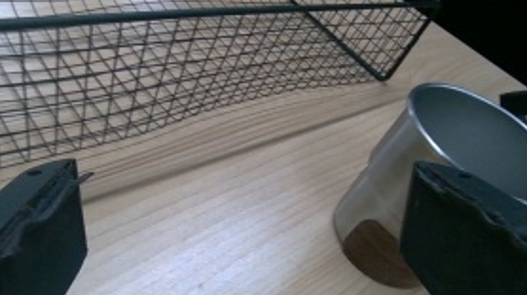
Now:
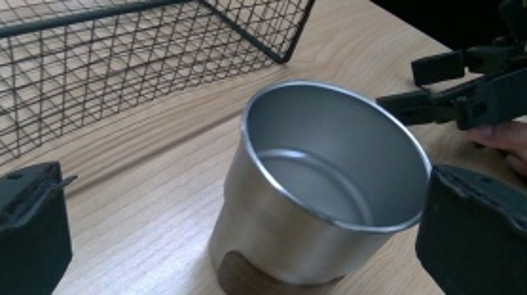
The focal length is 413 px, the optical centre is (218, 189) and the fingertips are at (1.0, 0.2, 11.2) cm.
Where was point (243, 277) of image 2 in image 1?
[376, 243]
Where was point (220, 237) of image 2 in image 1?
[353, 208]
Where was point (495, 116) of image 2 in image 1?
out of view
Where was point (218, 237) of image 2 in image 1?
[349, 209]
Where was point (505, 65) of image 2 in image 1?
out of view
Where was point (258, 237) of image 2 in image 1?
[396, 209]
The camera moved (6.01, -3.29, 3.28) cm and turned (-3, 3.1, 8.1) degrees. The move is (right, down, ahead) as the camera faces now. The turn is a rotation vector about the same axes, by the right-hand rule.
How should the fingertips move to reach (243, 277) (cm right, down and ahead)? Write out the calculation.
In image 1: (376, 243)
Lens distortion: small
Without the rotation = (376, 243) rotated by (3, -3.1, -8.1) degrees = (355, 200)
Parallax in x = 355 - 243 = 112 px
Pixels from centre = 355 - 218 = 137 px
Depth = (focal length * move right - pixels from centre * move ahead) / parallax = (413 * 6.01 - 137 * 3.28) / 112 = (2482.13 - 449.36) / 112 = 2032.77 / 112 = 18.1 cm
Right of the camera = (x - centre x) * depth / focal length = (243 - 218) * 18.1 / 413 = 1.1 cm
Down from the camera = (y - centre y) * depth / focal length = (277 - 189) * 18.1 / 413 = 3.9 cm
Offset = (right, down, depth) - fingertips = (1.1, 3.9, 18.1) - (1.0, 0.2, 11.2) = (0.1, 3.7, 6.9) cm
Would the fingertips close on that exact spot? no
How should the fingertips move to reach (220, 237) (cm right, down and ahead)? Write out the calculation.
In image 1: (353, 208)
Lens distortion: small
Without the rotation = (353, 208) rotated by (3, -3.1, -8.1) degrees = (329, 169)
Parallax in x = 329 - 220 = 109 px
Pixels from centre = 329 - 218 = 111 px
Depth = (focal length * move right - pixels from centre * move ahead) / parallax = (413 * 6.01 - 111 * 3.28) / 109 = (2482.13 - 364.08) / 109 = 2118.05 / 109 = 19.4 cm
Right of the camera = (x - centre x) * depth / focal length = (220 - 218) * 19.4 / 413 = 0.1 cm
Down from the camera = (y - centre y) * depth / focal length = (237 - 189) * 19.4 / 413 = 2.3 cm
Offset = (right, down, depth) - fingertips = (0.1, 2.3, 19.4) - (1.0, 0.2, 11.2) = (-0.9, 2.1, 8.2) cm
Would the fingertips close on that exact spot? no
